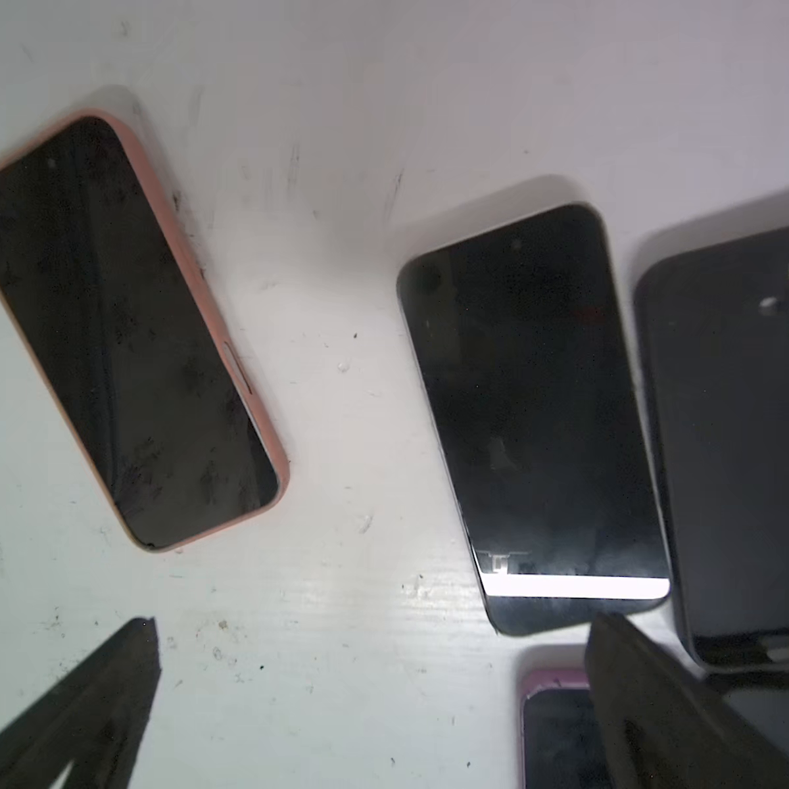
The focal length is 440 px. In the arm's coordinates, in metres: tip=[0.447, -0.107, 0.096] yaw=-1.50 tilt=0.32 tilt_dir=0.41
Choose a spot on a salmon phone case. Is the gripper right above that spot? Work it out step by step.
Salmon phone case: at (202, 288)
Going straight down, the gripper lands at: (400, 485)
Gap right in the picture ≈ -0.074 m
Gap up in the picture ≈ 0.073 m
Picture right, in the arm's axes = (cos(yaw), sin(yaw)) = (cos(-1.50), sin(-1.50)) = (0.071, -0.997)
Picture up, in the arm's axes = (-sin(yaw), cos(yaw)) = (0.997, 0.071)
Move = gap right × picture right + gap up × picture up = -0.074 × (0.071, -0.997) + 0.073 × (0.997, 0.071) = (0.068, 0.079) m
Target = tip + move = (0.447, -0.107) + (0.068, 0.079) = (0.515, -0.028) m
Distance to move = √(0.068² + 0.079²) = 0.104 m
Lined up (within 0.02 m)? 0.104 ≥ 0.02, so no
